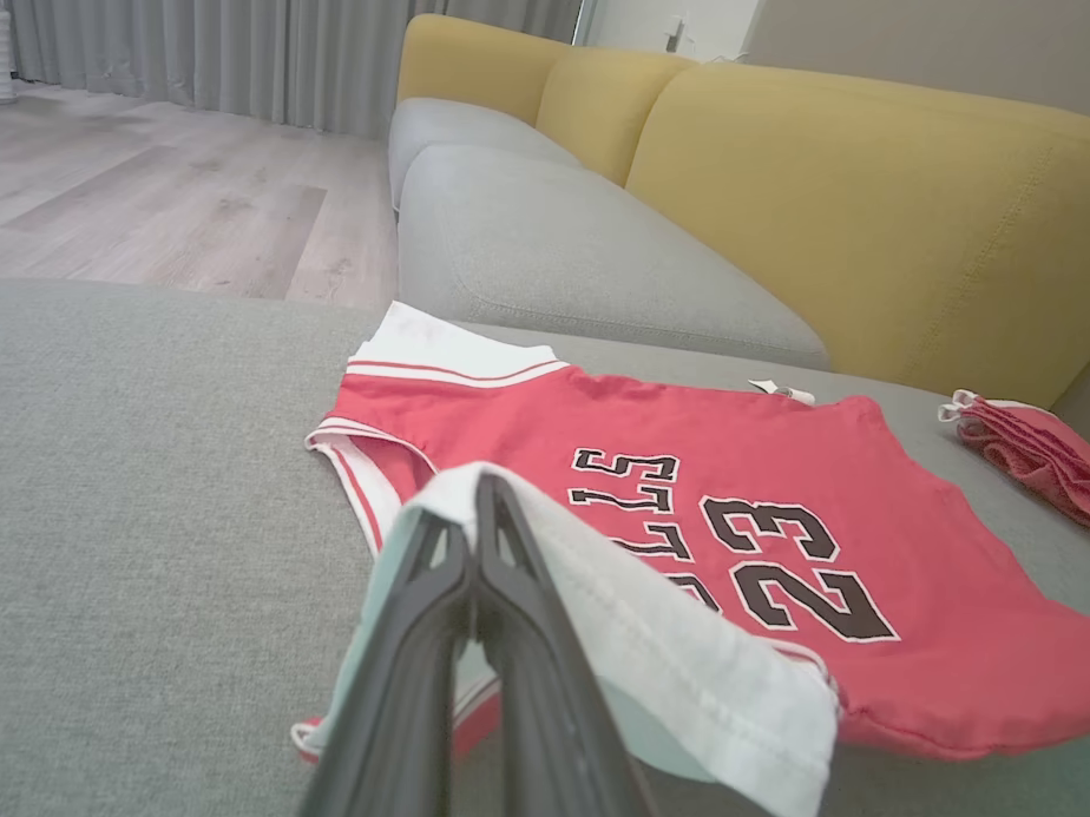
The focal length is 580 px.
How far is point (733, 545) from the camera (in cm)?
30.6
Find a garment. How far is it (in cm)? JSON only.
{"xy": [766, 495], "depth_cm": 34.8}
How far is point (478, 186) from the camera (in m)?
1.065
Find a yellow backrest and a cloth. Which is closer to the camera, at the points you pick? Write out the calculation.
Yellow backrest: at (949, 218), depth ≈ 69.0 cm
Cloth: at (1017, 434), depth ≈ 43.7 cm
Comparison: 43.7 < 69.0
Closer: cloth
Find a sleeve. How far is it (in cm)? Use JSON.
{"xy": [429, 375], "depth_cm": 36.6}
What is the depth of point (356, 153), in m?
2.966
